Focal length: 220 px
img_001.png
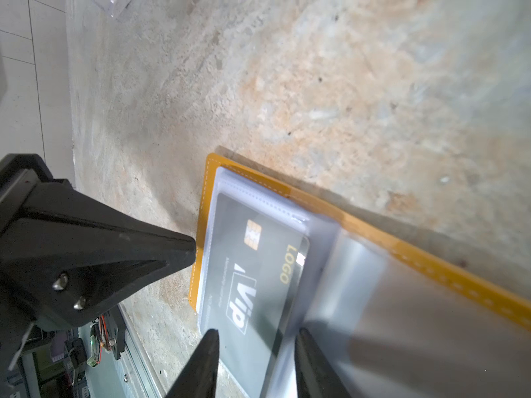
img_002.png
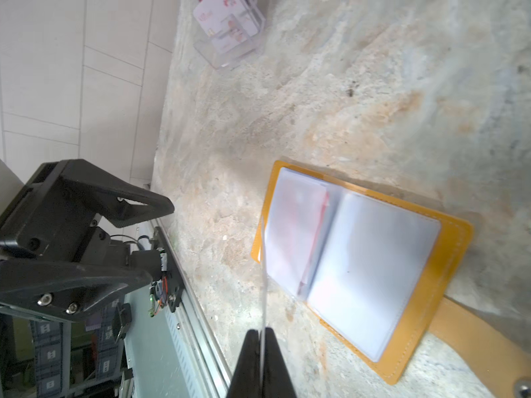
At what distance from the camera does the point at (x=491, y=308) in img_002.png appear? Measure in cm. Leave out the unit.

11

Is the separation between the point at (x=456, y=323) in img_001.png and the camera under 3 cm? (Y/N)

N

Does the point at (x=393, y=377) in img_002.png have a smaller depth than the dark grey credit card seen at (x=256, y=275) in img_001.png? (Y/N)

N

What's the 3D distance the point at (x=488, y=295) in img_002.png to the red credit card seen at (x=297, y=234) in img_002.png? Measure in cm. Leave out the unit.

12

